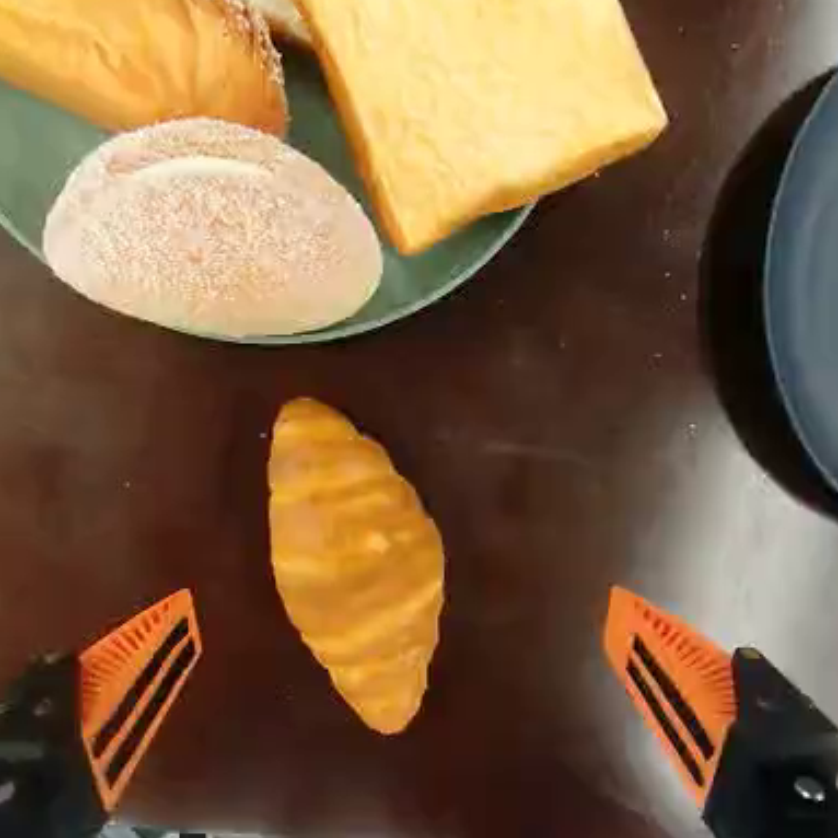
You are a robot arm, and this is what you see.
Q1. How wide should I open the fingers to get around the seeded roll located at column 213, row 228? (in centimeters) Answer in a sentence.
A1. The span of the seeded roll located at column 213, row 228 from edge to edge is 6 centimeters.

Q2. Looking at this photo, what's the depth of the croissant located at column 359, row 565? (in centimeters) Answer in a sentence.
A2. From the viewpoint of this photo, the croissant located at column 359, row 565 is 20 centimeters away.

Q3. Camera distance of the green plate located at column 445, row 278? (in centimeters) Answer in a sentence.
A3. Along the camera's viewing axis, the green plate located at column 445, row 278 is 21 centimeters out.

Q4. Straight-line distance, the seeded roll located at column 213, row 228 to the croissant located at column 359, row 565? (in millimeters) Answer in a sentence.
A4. The estimated distance from the croissant located at column 359, row 565 to the seeded roll located at column 213, row 228 is 121 millimeters.

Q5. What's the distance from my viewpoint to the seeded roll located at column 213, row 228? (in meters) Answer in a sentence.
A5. In this image, the depth of the seeded roll located at column 213, row 228 is roughly 0.16 meters.

